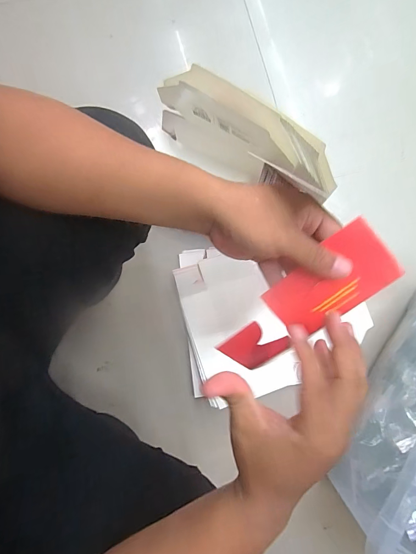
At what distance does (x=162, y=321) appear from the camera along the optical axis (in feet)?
2.258

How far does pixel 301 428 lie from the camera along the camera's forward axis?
0.732 feet

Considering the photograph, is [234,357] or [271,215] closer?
[271,215]

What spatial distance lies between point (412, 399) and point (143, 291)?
1.778 ft

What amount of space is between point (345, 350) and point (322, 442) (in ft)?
0.214

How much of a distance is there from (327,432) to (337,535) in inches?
23.70

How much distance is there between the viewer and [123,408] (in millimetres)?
645

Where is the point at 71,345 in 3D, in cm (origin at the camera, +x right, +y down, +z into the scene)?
(-28.4, 14.2, 66.1)

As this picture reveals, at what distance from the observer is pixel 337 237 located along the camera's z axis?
0.275m

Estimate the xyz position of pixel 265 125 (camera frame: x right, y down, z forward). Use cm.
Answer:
(9.2, -24.2, 50.9)

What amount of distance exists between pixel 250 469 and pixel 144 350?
18.23 inches

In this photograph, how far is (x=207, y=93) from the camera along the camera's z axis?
1.671 feet

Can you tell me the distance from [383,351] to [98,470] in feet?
1.829

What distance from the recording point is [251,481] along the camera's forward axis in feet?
0.811

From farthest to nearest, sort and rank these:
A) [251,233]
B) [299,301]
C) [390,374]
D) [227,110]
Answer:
[390,374] → [227,110] → [299,301] → [251,233]

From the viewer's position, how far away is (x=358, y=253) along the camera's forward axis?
0.889ft

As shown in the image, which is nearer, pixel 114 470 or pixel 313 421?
pixel 313 421

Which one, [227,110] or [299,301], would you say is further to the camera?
[227,110]

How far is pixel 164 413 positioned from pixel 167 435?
0.133 ft

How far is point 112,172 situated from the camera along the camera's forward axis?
0.884ft

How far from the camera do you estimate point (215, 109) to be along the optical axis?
21.11 inches

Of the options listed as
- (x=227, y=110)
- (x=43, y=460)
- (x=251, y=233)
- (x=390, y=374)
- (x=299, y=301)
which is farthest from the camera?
(x=390, y=374)

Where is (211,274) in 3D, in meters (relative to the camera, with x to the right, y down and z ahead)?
(0.007, -0.005, 0.666)
